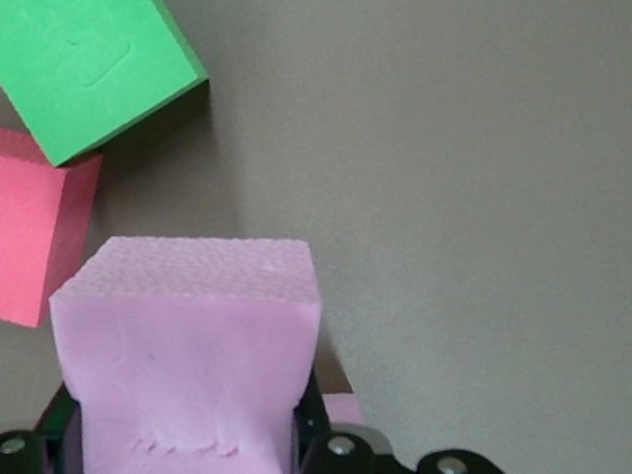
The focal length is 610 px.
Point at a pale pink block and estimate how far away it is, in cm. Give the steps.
Position in the image: (185, 337)
Endpoints: (75, 396), (299, 396)
Size in pixels = 299 - 75 = 224 px
Real size ≈ 5.0 cm
Distance = focal length * real size / size in pixels = 610 * 5.0 / 224 = 13.6 cm
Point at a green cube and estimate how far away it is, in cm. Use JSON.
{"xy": [80, 39], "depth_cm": 20.6}
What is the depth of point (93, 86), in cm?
20.9
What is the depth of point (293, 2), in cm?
26.2
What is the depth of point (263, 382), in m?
0.133
